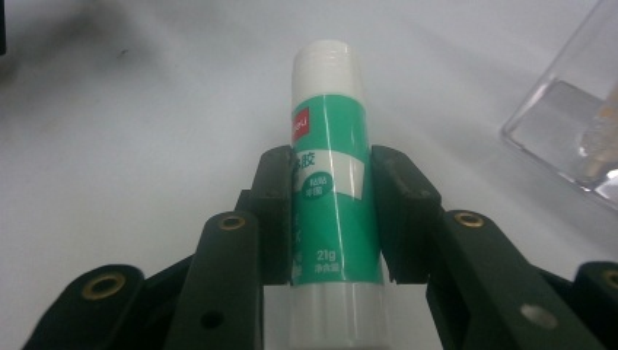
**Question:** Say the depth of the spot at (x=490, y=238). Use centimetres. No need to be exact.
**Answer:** approximately 6 centimetres

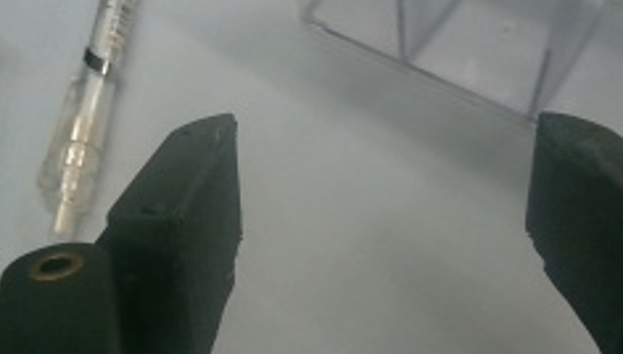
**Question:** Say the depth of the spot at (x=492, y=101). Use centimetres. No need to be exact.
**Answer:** approximately 16 centimetres

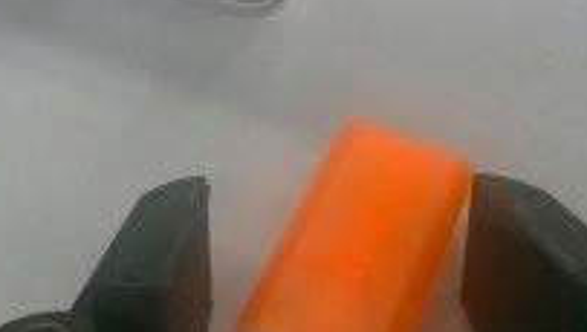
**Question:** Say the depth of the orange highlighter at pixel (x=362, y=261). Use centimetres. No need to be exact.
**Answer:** approximately 9 centimetres

